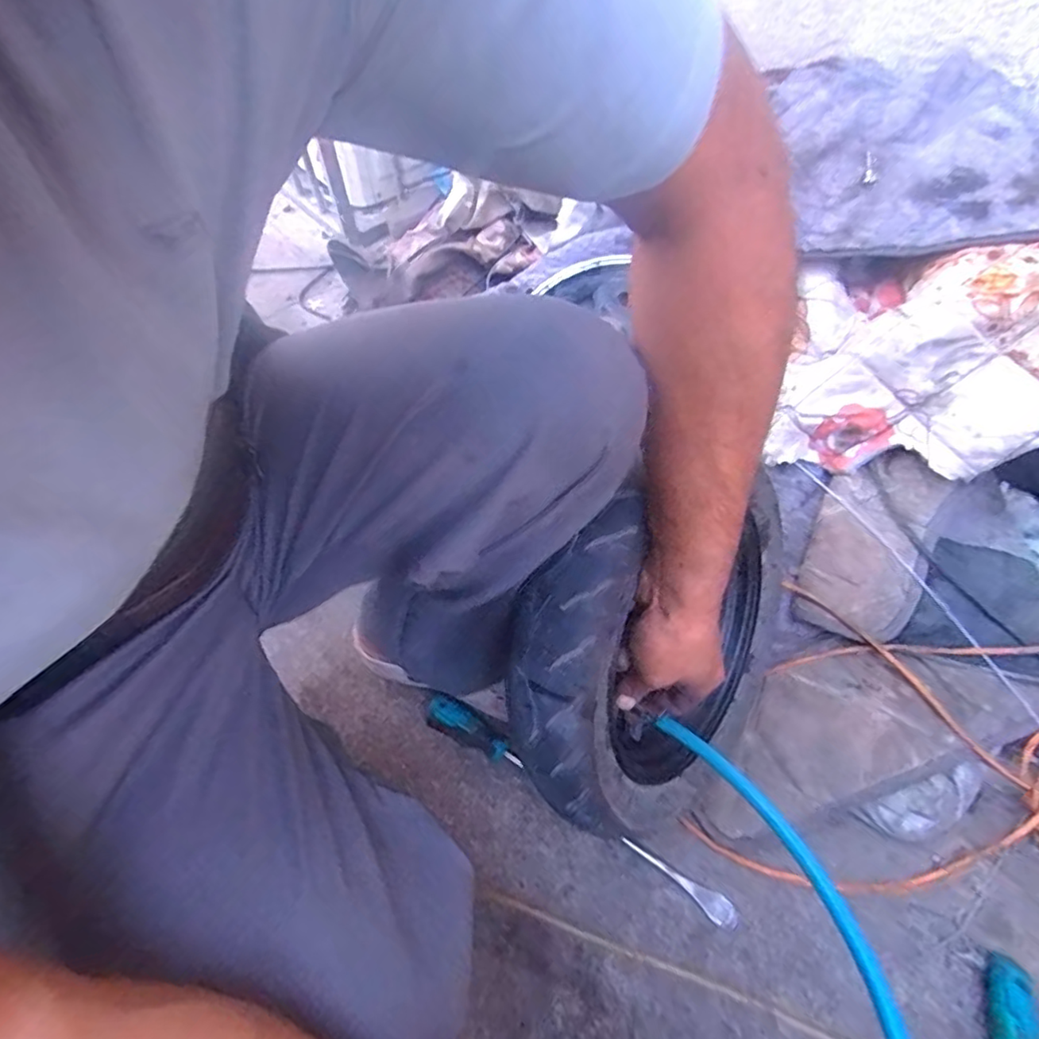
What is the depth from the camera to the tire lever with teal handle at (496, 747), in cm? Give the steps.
Opposite edges: (428, 699), (739, 917)
Real size parallel to the image plane ≈ 39.9 cm
Size in pixels = sqrt((739 - 428)^2 + (917 - 699)^2) = 380 px
Focal length ≈ 590 px
Distance = focal length * real size / size in pixels = 590 * 39.9 / 380 = 62.0 cm
